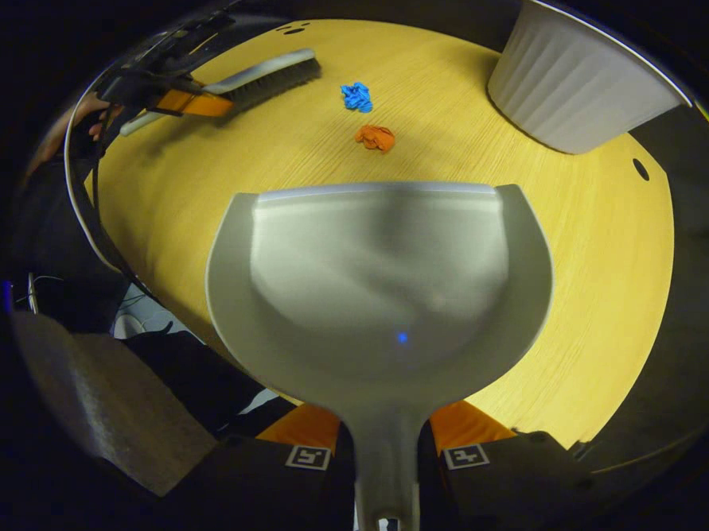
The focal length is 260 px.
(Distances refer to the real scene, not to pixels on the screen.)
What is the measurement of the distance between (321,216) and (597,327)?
32.1cm

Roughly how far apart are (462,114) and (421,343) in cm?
29.3

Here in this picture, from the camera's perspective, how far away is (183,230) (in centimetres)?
24.3

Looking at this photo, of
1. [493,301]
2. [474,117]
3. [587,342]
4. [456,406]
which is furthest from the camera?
[474,117]

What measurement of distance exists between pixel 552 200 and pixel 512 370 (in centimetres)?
21.2

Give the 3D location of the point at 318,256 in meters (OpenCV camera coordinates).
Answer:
(-0.024, -0.007, 0.171)

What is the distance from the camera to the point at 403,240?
0.545ft

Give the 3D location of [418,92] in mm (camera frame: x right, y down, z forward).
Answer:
(74, -254, 249)

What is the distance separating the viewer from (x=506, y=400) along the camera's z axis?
0.615 ft

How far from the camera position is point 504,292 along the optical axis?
145 millimetres

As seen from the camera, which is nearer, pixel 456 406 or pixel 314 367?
pixel 456 406

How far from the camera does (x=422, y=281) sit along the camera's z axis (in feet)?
0.53

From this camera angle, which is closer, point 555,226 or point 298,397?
point 298,397

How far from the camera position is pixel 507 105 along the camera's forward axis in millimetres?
208

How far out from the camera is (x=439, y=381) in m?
0.12

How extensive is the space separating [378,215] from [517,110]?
0.24m

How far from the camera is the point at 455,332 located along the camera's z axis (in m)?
0.14

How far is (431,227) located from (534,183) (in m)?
0.17

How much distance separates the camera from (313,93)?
26.1 centimetres

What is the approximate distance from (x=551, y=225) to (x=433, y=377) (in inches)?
8.63

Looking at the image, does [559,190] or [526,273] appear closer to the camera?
[526,273]

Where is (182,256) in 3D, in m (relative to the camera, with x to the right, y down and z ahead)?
(-0.193, -0.013, 0.238)

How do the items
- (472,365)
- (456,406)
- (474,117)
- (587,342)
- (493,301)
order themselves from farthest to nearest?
(474,117) → (587,342) → (493,301) → (472,365) → (456,406)
